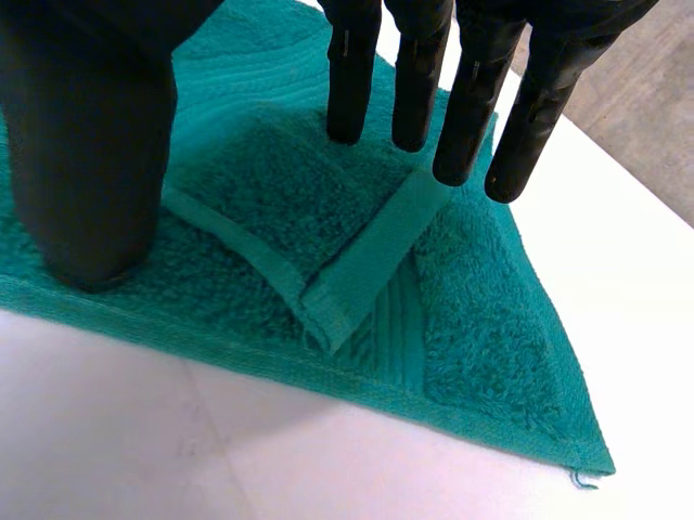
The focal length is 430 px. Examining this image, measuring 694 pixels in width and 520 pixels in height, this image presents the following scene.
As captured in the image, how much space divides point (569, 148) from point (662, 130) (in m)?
0.15

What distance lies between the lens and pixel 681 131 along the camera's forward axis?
0.45 metres

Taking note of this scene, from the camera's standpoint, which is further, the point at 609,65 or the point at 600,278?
the point at 609,65

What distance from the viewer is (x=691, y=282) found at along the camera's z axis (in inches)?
11.88

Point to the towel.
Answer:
(477, 315)

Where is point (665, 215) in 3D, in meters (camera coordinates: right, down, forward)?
(0.323, -0.042, 0.424)

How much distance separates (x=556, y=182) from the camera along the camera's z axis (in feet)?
0.97

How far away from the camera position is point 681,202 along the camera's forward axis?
45.7 cm

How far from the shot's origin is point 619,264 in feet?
0.83

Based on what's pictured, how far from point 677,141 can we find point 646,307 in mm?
331

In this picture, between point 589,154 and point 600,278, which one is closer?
point 600,278

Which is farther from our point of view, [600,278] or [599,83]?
[599,83]

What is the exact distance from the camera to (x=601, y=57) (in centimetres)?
49.0

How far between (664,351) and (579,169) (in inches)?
7.99

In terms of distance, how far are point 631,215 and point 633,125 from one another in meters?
0.20

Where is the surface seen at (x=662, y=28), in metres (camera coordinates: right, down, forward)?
(0.337, -0.241, 0.448)

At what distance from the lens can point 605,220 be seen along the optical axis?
29.6 cm

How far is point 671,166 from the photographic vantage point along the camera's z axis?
1.505 ft
